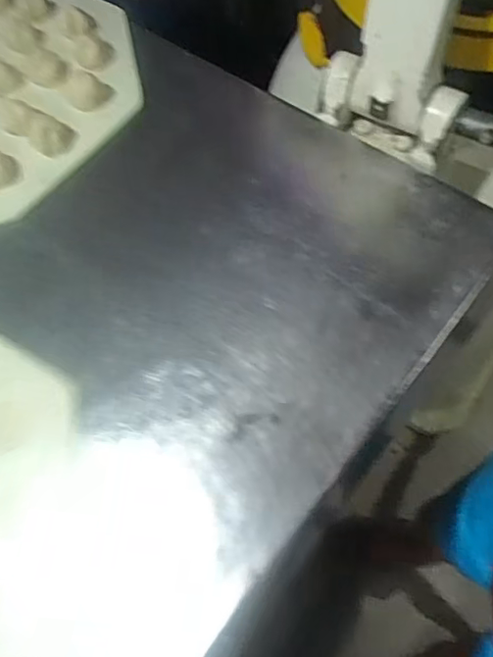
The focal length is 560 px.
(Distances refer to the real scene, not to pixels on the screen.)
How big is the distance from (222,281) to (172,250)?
0.208 ft

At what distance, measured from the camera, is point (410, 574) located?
1.095 metres

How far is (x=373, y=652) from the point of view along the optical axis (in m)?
1.062

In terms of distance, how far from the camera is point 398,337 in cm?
47.9

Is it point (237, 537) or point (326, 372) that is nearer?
point (237, 537)

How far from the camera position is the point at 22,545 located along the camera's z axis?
0.437 m

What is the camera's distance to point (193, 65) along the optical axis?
64.7 cm

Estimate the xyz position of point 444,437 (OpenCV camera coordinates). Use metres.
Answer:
(0.425, 0.233, 1.206)

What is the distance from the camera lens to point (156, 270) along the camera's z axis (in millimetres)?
537

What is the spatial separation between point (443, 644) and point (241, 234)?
93.1 centimetres

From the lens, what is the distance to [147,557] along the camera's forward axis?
16.79 inches

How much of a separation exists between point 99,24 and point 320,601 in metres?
1.022

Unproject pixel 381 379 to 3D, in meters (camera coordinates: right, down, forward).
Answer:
(0.112, 0.041, 0.463)

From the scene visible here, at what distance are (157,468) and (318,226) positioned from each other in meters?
0.268

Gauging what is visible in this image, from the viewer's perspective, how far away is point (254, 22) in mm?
1198

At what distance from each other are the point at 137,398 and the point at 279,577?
18.0cm

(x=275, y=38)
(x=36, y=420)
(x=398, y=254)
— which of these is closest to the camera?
(x=36, y=420)

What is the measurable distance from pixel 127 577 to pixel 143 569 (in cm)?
1.2

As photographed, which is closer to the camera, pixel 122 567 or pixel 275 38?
pixel 122 567

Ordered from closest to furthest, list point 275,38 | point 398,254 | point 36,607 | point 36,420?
point 36,607
point 36,420
point 398,254
point 275,38

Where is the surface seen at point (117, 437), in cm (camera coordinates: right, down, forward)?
(-10.6, 8.9, 46.9)

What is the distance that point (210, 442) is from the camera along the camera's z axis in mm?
458

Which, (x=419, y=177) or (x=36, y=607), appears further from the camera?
(x=419, y=177)
